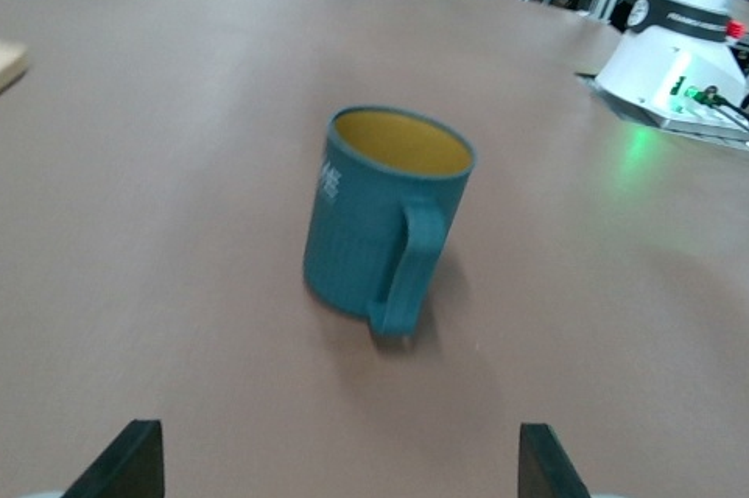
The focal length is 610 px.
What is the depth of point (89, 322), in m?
0.285
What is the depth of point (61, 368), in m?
0.260
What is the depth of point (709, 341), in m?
0.397
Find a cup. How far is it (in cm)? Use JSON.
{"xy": [385, 224], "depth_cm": 29.9}
